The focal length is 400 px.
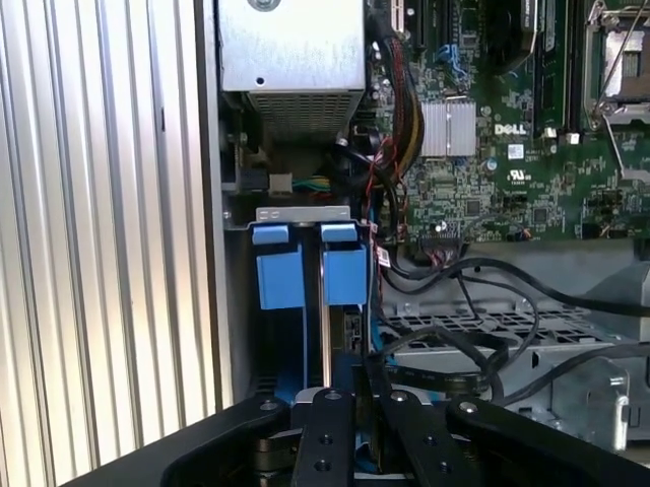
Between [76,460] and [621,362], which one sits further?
[76,460]

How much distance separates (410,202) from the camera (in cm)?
32.7

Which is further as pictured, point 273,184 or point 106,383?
point 106,383

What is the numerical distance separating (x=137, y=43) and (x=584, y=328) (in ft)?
1.359

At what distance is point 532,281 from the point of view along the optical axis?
13.52 inches

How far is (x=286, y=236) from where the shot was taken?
18.5 centimetres

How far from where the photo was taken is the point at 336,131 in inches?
10.46

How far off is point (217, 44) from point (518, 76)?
25.9 cm

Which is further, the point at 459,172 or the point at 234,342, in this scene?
the point at 459,172

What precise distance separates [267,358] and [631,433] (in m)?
0.256

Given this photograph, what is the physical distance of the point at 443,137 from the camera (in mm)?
320

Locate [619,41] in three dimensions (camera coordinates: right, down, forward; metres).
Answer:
(0.240, -0.169, 0.323)

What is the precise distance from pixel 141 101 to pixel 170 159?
52 millimetres

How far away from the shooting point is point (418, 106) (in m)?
0.252

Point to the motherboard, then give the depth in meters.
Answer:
[509, 132], 0.327 meters

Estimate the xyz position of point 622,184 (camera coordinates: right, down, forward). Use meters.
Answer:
(0.253, -0.055, 0.338)

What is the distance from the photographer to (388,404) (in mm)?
106

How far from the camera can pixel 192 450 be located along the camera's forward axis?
3.31 inches
